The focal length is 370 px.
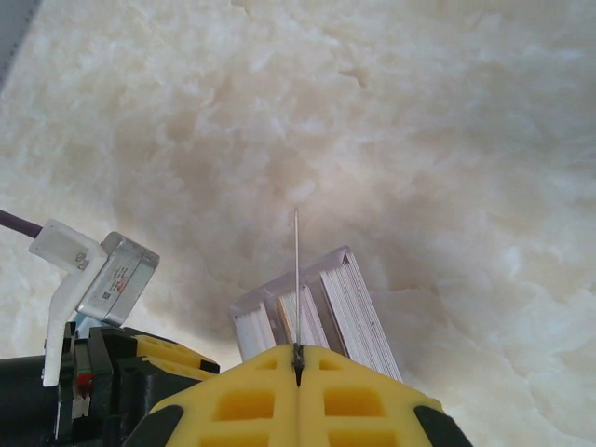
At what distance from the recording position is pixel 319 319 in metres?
0.20

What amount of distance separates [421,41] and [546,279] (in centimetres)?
19.6

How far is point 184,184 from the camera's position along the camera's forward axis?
34.9 cm

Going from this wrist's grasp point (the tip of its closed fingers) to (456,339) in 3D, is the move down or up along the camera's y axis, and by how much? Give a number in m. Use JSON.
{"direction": "down", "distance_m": 0.037}

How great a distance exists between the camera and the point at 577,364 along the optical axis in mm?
209

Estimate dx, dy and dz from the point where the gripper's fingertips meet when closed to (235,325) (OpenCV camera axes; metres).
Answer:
(-0.041, 0.028, 0.143)

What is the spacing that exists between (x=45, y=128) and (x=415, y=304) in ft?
1.59

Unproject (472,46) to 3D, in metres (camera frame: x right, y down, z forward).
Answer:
(0.129, -0.134, 0.268)

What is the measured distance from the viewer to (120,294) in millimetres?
184

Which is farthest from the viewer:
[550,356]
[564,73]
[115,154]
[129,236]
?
[115,154]

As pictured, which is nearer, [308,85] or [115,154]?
[308,85]

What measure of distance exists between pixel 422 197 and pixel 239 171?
15.8cm

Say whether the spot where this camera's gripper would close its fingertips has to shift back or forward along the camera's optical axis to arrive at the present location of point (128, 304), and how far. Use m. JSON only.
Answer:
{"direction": "forward", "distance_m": 0.093}

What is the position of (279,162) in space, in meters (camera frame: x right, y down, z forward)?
(-0.016, -0.055, 0.313)

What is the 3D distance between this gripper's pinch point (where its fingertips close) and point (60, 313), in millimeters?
139

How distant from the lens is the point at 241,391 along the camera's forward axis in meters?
0.07

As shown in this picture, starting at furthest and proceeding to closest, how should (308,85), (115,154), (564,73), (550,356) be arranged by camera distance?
(115,154) > (308,85) > (564,73) > (550,356)

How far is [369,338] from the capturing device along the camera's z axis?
0.18 m

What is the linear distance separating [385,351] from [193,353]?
0.14 m

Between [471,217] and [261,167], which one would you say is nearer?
[471,217]

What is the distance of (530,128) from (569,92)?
0.104 feet

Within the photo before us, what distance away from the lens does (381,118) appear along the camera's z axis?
28.5 centimetres

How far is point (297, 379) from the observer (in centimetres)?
7.3

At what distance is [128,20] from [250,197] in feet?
0.98

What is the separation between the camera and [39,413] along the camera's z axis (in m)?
0.17

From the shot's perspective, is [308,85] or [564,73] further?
[308,85]

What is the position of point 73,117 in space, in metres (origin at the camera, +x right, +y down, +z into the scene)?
(-0.273, -0.133, 0.440)
